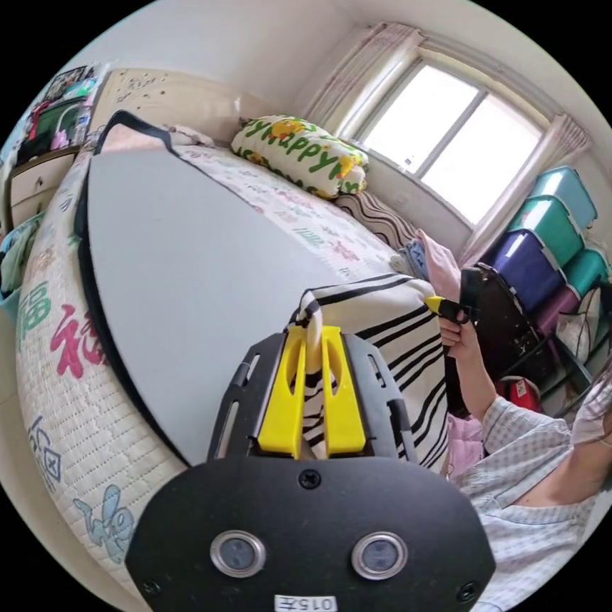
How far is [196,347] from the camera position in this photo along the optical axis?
198 millimetres

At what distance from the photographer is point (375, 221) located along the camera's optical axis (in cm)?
131.2

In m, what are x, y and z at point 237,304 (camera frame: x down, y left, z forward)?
(-0.003, 0.096, 0.270)

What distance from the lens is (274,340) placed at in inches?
4.14

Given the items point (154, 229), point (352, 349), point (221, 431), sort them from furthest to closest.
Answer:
point (154, 229)
point (352, 349)
point (221, 431)

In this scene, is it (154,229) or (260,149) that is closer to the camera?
(154,229)

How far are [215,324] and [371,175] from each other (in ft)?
6.11

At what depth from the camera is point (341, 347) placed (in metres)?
0.10

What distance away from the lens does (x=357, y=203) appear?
4.414 feet

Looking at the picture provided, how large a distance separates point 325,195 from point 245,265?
123.4cm

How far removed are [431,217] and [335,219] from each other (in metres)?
0.99

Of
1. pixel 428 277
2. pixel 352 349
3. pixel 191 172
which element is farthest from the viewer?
pixel 428 277

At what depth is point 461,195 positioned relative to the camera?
1286mm

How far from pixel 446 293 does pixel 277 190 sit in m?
0.90

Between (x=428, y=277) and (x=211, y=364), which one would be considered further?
(x=428, y=277)

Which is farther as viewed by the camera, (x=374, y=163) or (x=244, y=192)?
(x=374, y=163)

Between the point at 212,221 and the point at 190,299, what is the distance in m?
0.25

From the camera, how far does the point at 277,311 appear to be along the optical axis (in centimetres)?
29.5

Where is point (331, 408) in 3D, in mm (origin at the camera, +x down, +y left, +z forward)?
(39, -9, 70)

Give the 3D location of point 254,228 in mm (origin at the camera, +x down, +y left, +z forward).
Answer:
(-187, 125, 457)

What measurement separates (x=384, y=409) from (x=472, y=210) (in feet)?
6.77

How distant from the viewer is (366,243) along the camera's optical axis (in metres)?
0.93

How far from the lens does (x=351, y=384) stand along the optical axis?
80 millimetres
